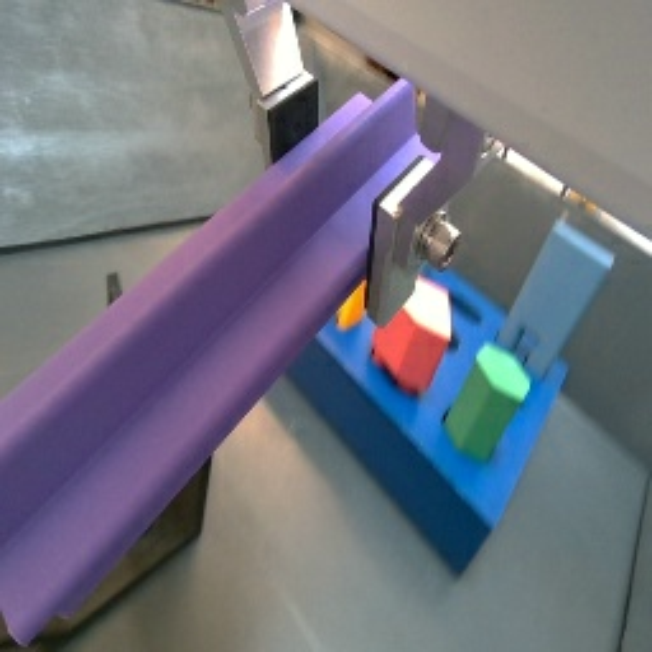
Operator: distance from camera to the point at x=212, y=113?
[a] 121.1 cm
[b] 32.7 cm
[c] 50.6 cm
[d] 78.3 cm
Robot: [c]
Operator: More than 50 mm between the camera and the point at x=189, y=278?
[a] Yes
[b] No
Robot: [a]
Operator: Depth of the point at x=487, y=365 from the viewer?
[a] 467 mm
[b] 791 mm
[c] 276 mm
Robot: [c]
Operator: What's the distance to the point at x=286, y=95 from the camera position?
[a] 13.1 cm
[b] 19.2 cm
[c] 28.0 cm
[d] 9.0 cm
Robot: [a]
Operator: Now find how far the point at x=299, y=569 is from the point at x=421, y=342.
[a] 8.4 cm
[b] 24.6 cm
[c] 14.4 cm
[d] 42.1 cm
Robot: [c]
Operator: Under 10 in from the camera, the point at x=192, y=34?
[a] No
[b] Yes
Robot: [a]
